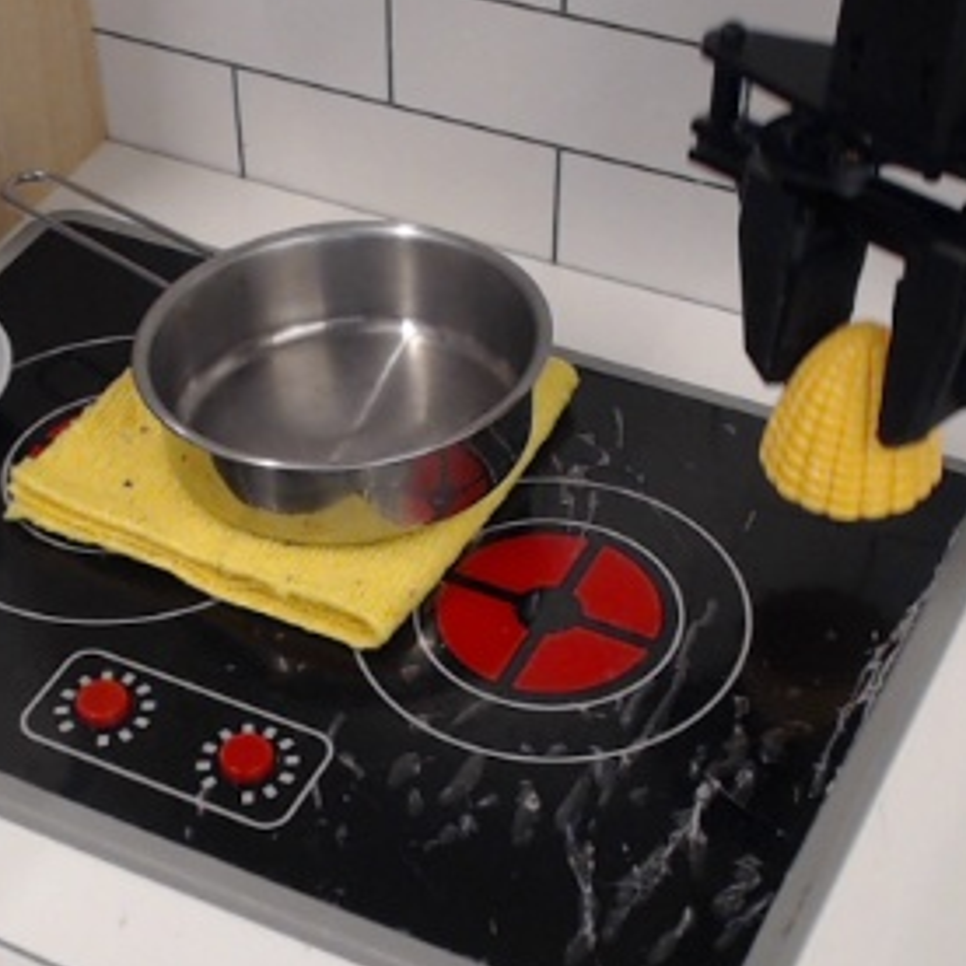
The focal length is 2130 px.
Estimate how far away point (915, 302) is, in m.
0.42
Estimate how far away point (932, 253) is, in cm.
41.2
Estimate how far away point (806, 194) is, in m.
0.43
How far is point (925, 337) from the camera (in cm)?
42.2
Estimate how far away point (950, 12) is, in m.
0.39
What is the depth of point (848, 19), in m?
0.41
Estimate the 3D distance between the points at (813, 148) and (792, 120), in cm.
0.8
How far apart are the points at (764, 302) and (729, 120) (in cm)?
3.9
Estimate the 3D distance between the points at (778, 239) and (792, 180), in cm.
1.3
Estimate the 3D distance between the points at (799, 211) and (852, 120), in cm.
2.6
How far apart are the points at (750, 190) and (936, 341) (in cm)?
5.1
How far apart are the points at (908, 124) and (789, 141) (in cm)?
3.6
